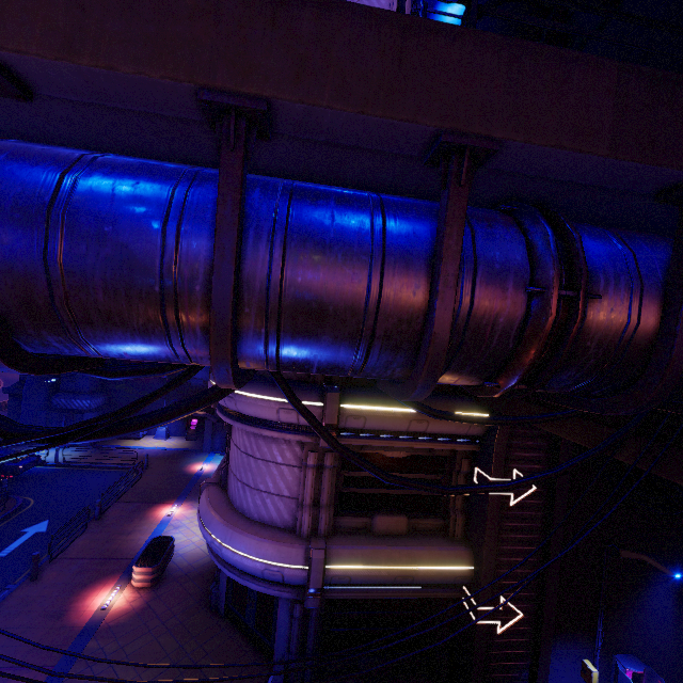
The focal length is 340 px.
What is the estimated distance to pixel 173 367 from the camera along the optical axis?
4.14m

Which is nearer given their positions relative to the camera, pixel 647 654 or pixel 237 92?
pixel 237 92

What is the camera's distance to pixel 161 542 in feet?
51.0

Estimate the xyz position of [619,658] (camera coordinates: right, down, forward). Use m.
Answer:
(8.38, 9.57, 10.29)

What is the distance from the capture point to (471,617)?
1034 cm

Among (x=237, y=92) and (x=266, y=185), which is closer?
(x=237, y=92)

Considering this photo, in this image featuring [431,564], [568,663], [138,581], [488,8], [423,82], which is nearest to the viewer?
[423,82]

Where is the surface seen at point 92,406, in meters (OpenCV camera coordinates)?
(-20.77, 5.38, 28.47)

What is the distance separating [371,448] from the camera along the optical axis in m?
11.0

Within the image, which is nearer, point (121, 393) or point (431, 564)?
point (431, 564)

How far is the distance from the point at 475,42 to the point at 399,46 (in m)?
0.51

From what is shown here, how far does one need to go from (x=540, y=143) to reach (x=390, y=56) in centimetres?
113

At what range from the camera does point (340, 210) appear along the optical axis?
8.41ft

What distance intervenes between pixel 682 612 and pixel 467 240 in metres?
16.8

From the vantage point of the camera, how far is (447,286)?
2395 mm

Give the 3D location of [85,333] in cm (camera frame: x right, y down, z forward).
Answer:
(-187, -6, 250)

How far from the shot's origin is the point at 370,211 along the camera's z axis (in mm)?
2619

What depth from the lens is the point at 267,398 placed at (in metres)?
9.88

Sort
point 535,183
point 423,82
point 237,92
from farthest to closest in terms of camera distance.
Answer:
point 535,183, point 423,82, point 237,92

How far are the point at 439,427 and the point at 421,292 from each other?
854 centimetres

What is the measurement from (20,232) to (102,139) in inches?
47.0

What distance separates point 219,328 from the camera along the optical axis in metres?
2.26

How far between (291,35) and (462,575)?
12.8 meters
